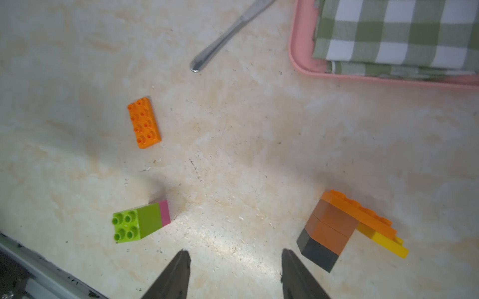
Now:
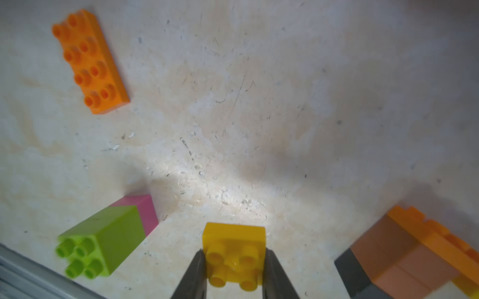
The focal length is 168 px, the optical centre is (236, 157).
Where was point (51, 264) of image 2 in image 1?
[78, 273]
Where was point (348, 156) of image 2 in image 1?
[288, 161]
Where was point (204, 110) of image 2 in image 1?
[204, 142]
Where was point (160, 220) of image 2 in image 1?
[171, 220]
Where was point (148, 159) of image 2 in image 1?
[168, 175]
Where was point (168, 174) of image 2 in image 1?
[180, 183]
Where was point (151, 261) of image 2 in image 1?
[161, 258]
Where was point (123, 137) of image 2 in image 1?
[154, 162]
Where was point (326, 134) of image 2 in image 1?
[273, 149]
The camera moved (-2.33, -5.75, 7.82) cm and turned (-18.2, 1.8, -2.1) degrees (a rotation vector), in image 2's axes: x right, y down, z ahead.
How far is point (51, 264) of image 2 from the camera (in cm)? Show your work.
Same point in image 1: (78, 273)
Lens distortion: small, but non-square pixels can throw off triangulation
Estimated depth: about 21.6 cm
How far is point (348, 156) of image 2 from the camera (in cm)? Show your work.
Same point in image 1: (288, 161)
Lens distortion: small
With the camera's turn undone = (288, 161) rotated by (18.2, -1.8, 2.1) degrees = (285, 108)
Parallax in x = 285 - 348 = -63 px
Pixels from centre = 285 - 236 = 49 px
Depth = (focal length * move right - pixels from centre * move ahead) / parallax = (168 * (-2.33) - 49 * 7.82) / (-63) = (-391.44 - 383.18) / (-63) = -774.62 / (-63) = 12.3 cm
